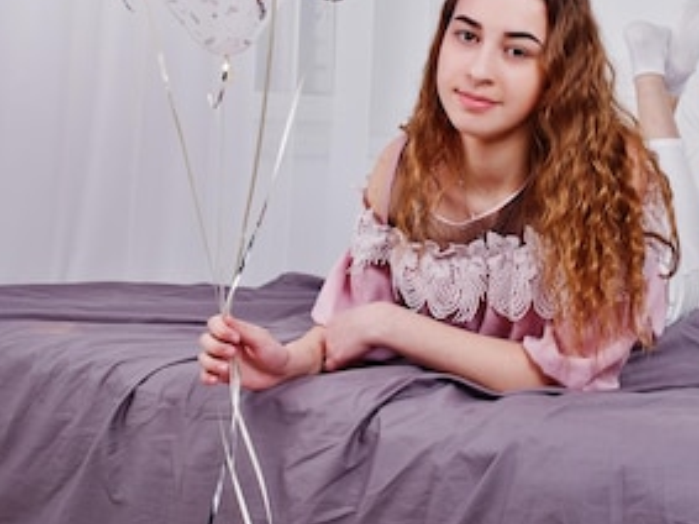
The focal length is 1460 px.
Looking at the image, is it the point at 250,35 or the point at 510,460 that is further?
the point at 250,35

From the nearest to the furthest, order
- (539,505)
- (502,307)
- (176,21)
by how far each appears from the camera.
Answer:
1. (539,505)
2. (502,307)
3. (176,21)

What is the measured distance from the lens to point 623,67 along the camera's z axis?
402cm

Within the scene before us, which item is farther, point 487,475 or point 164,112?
point 164,112

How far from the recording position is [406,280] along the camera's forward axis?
206 cm

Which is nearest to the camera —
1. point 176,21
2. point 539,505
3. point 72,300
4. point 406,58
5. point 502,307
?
point 539,505

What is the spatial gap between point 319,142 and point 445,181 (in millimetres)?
1701

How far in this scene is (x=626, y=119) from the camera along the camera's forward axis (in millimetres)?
2102

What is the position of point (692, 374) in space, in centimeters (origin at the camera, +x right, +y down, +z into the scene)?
(47, 15, 199)

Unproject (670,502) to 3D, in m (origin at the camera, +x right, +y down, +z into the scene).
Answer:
(0.31, 0.23, 1.41)

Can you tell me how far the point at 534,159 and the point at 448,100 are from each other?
162 millimetres

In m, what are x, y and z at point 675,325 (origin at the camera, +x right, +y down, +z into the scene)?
(0.53, 0.10, 2.35)

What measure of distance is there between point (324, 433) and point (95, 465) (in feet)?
1.55

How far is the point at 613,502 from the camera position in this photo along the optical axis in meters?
1.44

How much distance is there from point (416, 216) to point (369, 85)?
177cm

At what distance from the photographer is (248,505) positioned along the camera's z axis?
185 centimetres

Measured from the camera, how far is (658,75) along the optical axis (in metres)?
2.76

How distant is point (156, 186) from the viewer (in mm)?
3330

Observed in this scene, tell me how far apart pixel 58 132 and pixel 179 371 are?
1.25 m

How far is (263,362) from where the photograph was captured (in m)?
1.83

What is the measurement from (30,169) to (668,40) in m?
1.35

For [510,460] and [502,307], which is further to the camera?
[502,307]

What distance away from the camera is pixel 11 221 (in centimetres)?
309
